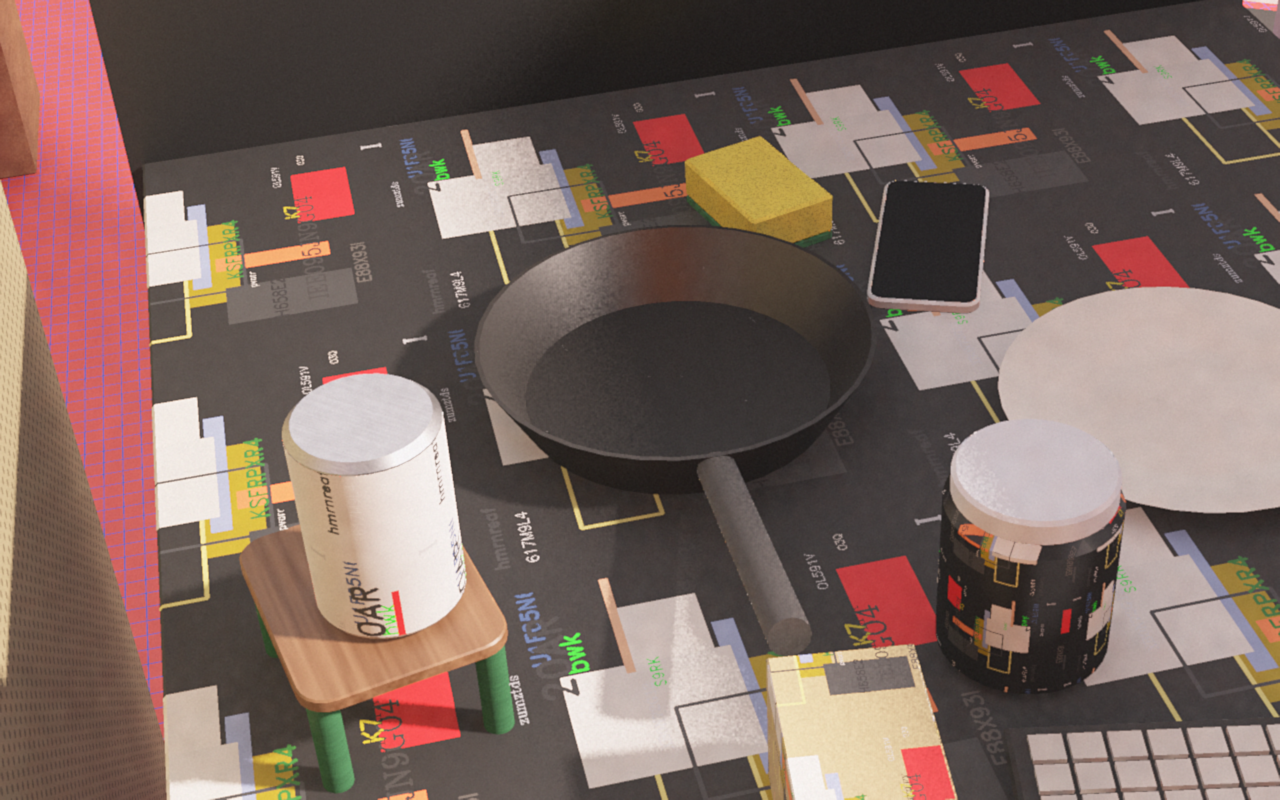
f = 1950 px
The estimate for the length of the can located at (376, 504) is 13 centimeters.
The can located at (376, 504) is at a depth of 88 centimeters.
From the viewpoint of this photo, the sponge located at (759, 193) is 131 centimeters away.
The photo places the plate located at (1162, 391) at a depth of 116 centimeters.
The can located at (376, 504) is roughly 7 centimeters across.
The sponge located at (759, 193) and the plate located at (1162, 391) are 30 centimeters apart.
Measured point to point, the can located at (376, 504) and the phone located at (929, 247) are 53 centimeters apart.
